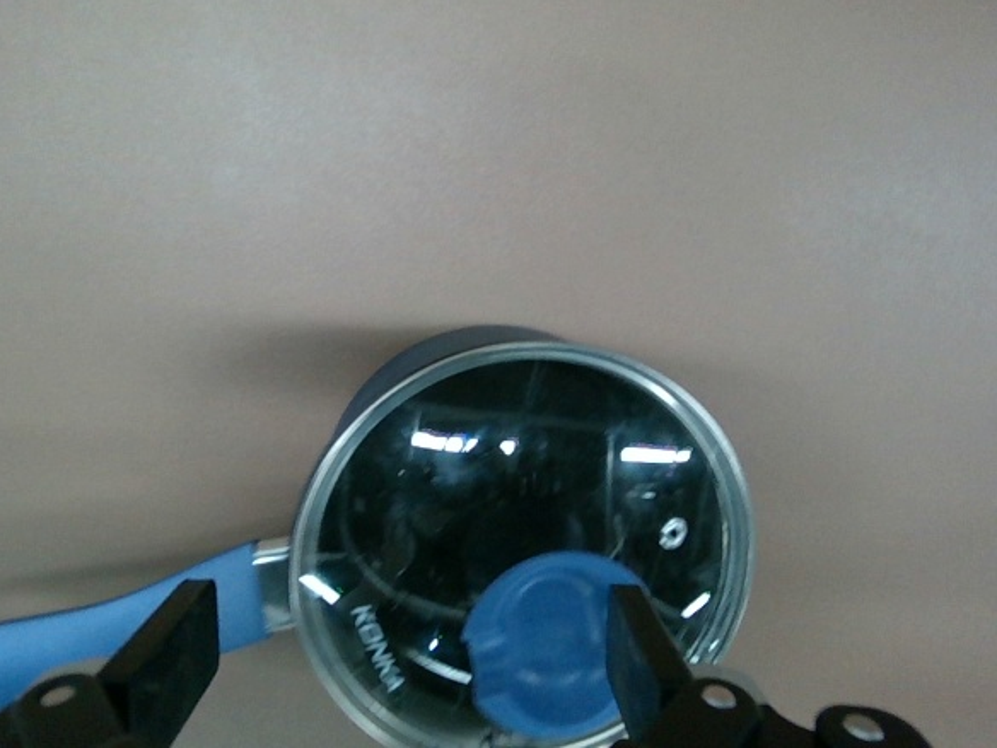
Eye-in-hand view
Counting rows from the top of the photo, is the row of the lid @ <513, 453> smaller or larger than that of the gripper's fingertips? Smaller.
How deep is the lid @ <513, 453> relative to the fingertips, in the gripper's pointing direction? 2.9 inches.
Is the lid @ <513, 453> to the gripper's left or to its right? Right.
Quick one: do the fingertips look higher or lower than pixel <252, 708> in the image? Higher.
